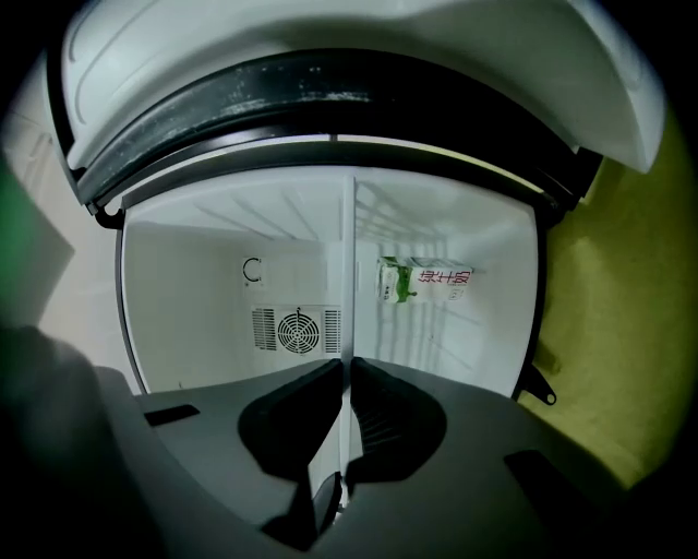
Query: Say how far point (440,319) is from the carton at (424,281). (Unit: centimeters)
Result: 10.7 cm
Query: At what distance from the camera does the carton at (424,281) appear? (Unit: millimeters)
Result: 182 mm
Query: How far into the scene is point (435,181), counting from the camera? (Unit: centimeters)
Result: 9.5 cm
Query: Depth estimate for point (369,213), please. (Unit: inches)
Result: 6.2 in
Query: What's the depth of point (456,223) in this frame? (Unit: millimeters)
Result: 158 mm
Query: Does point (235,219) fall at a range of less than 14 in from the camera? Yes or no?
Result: yes
